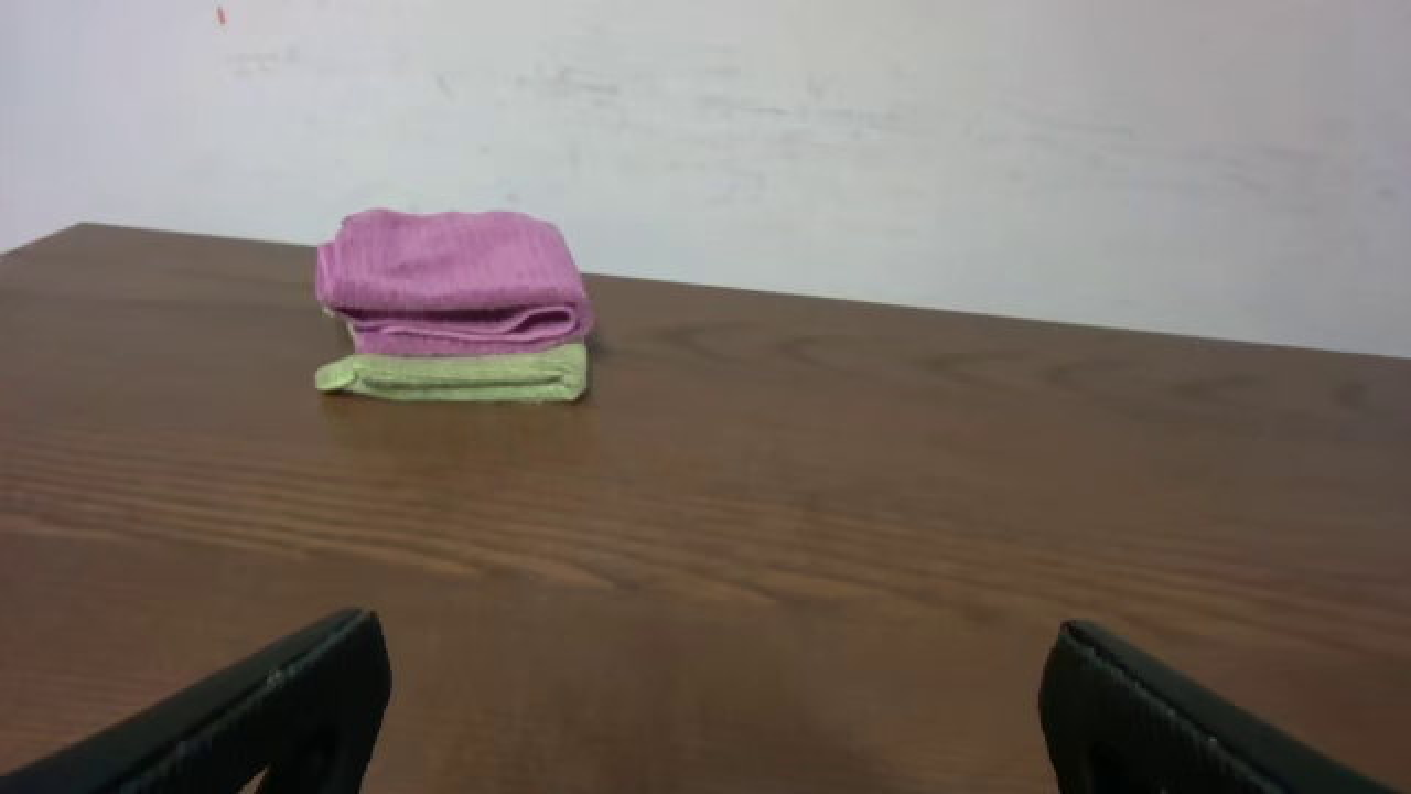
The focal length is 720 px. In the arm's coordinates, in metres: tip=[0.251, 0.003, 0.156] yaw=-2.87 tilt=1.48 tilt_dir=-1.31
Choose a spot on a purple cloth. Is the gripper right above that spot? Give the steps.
Purple cloth: pixel (448, 283)
Where the gripper would land: below the image
Error right in the image ≈ -0.149 m
Error up in the image ≈ 0.340 m
Image right, in the arm's axes = (cos(yaw), sin(yaw)) = (cos(-2.87), sin(-2.87)) = (-0.963, -0.268)
Image up, in the arm's axes = (-sin(yaw), cos(yaw)) = (0.268, -0.963)
Move = error right * image right + error up * image up = -0.149 * (-0.963, -0.268) + 0.340 * (0.268, -0.963) = (0.235, -0.287) m
Goal = tip + move = (0.251, 0.003) + (0.235, -0.287) = (0.486, -0.284) m
Length of the move = sqrt(0.235^2 + (-0.287)^2) = 0.371 m
Lined up (within 0.02 m)? 0.371 >= 0.02, so no
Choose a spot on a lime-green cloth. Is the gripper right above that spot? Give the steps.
Lime-green cloth: pixel (521, 376)
Where the gripper would land: below the image
Error right in the image ≈ -0.102 m
Error up in the image ≈ 0.316 m
Image right, in the arm's axes = (cos(yaw), sin(yaw)) = (cos(-2.87), sin(-2.87)) = (-0.963, -0.268)
Image up, in the arm's axes = (-sin(yaw), cos(yaw)) = (0.268, -0.963)
Move = error right * image right + error up * image up = -0.102 * (-0.963, -0.268) + 0.316 * (0.268, -0.963) = (0.183, -0.277) m
Goal = tip + move = (0.251, 0.003) + (0.183, -0.277) = (0.434, -0.274) m
Length of the move = sqrt(0.183^2 + (-0.277)^2) = 0.332 m
Lined up (within 0.02 m)? 0.332 >= 0.02, so no
